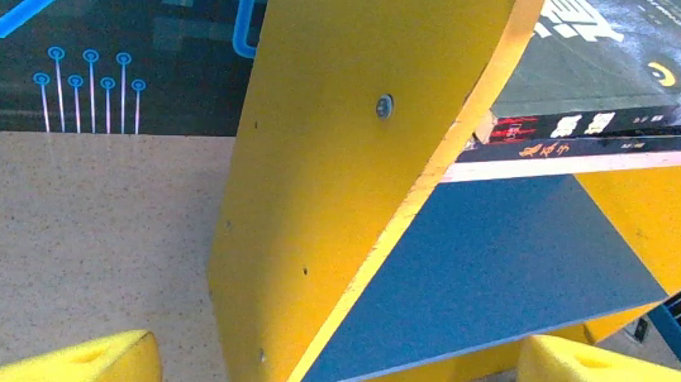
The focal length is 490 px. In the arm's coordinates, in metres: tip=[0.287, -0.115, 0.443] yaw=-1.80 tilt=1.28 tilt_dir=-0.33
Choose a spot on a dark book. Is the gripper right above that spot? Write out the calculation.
Dark book: at (629, 53)
Where the gripper would land: below the image
Offset right in the image ≈ 0.151 m
Offset up in the image ≈ 0.179 m
Image right, in the arm's axes = (cos(yaw), sin(yaw)) = (cos(-1.80), sin(-1.80)) = (-0.227, -0.974)
Image up, in the arm's axes = (-sin(yaw), cos(yaw)) = (0.974, -0.227)
Move = offset right × image right + offset up × image up = 0.151 × (-0.227, -0.974) + 0.179 × (0.974, -0.227) = (0.140, -0.188) m
Target = tip + move = (0.287, -0.115) + (0.140, -0.188) = (0.427, -0.303) m
Distance to move = √(0.140² + (-0.188)²) = 0.234 m
Lined up (within 0.02 m)? 0.234 ≥ 0.02, so no
